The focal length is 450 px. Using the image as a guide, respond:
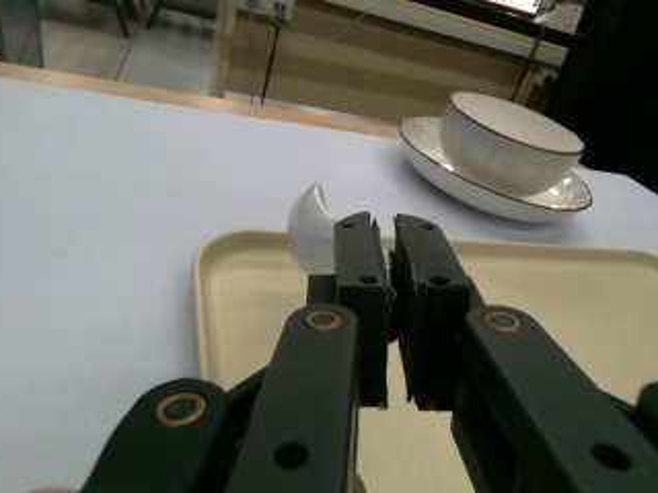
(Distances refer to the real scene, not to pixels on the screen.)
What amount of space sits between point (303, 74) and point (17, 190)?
1.415m

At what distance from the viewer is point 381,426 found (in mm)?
167

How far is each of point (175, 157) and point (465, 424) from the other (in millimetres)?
288

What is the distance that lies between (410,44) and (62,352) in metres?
1.602

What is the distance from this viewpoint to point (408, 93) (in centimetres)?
164.8

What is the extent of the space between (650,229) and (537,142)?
189mm

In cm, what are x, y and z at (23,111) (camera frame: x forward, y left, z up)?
(31.1, 21.3, 9.4)

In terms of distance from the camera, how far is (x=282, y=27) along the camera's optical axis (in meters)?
1.434

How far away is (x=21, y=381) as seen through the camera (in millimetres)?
156

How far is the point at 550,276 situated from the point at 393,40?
1421mm

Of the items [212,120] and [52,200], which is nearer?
[52,200]

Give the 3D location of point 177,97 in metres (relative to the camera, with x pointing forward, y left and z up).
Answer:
(0.467, 0.158, 0.156)

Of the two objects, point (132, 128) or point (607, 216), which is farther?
point (607, 216)

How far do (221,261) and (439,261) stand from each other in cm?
15.5

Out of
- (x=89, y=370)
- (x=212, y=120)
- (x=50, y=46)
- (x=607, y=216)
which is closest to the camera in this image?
(x=89, y=370)

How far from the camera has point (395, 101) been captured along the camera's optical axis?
5.456ft

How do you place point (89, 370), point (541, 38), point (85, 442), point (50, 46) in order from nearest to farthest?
point (85, 442), point (89, 370), point (541, 38), point (50, 46)

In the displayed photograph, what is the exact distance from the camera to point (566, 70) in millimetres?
1428

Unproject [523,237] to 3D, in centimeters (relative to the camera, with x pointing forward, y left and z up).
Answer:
(35.2, -15.5, 0.7)

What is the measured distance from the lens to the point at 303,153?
0.373 metres

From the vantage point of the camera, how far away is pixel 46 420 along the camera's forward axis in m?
0.147

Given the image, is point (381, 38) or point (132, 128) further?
point (381, 38)

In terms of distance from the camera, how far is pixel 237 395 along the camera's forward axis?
0.069 m
